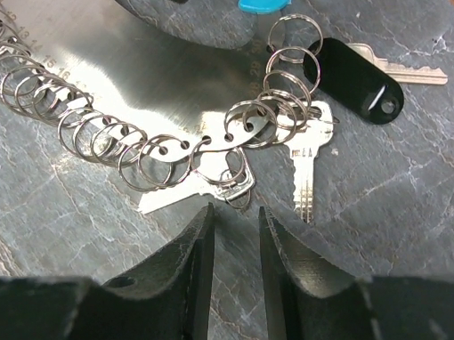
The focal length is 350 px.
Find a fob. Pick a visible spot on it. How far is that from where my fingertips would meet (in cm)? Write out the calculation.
Where the fingertips would meet: pixel (236, 218), depth ≈ 14.9 cm
Fob: pixel (351, 79), depth ≈ 15.1 cm
Ahead = object depth - fingertip depth = 15.1 - 14.9 = 0.2 cm
Right of the fingertips ≈ 5.0 cm
Down from the fingertips ≈ -6.0 cm
Distance = √(ahead² + right² + down²) = √(0.2² + 5.0² + (-6.0)²) = 7.8 cm
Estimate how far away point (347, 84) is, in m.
0.15
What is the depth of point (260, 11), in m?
0.15
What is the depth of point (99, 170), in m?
0.15
